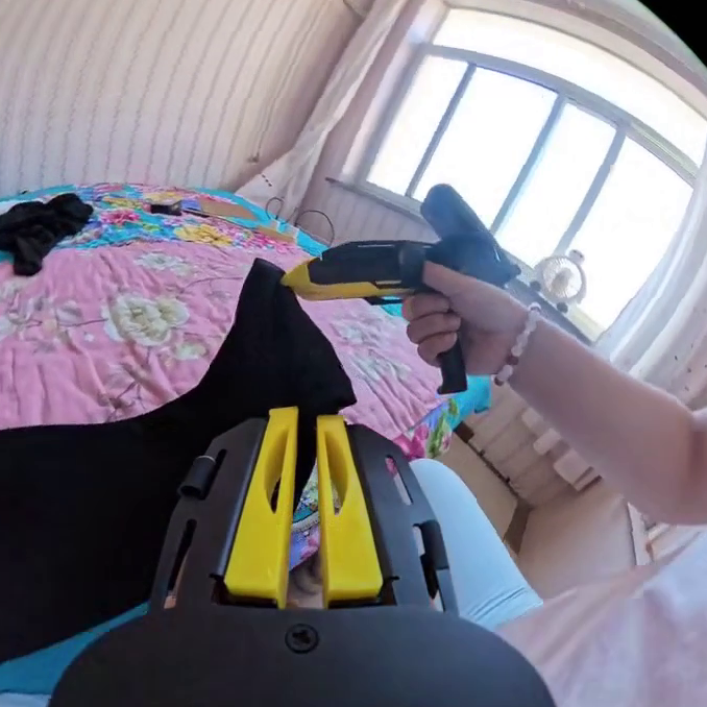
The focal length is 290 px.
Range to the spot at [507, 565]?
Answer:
Approximately 32.0 centimetres.
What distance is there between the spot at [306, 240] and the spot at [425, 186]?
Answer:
Approximately 114.3 centimetres.
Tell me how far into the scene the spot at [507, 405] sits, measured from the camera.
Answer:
Approximately 172.7 centimetres.
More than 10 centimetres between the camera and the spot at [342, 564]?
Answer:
No.
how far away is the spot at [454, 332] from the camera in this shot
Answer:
Approximately 23.9 centimetres.
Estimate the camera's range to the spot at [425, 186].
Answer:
Approximately 205.9 centimetres.
